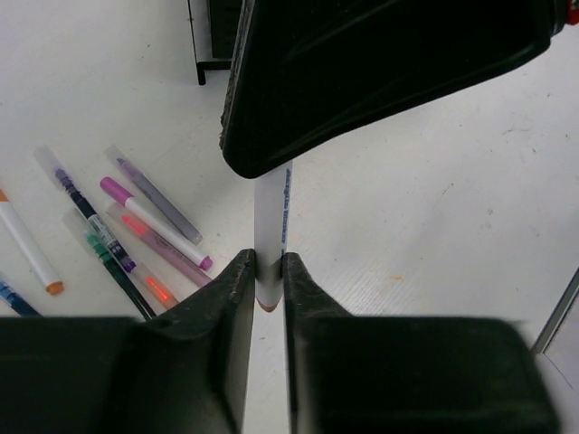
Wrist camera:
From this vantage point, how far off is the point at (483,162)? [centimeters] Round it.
38 centimeters, roughly.
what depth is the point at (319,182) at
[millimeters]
Approximately 350 millimeters.
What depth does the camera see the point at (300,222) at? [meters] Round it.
0.34 meters from the camera.
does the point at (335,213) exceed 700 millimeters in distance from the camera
no
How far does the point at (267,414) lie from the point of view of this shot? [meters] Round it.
About 0.29 meters from the camera.
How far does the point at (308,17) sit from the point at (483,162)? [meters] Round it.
Just about 0.37 meters.
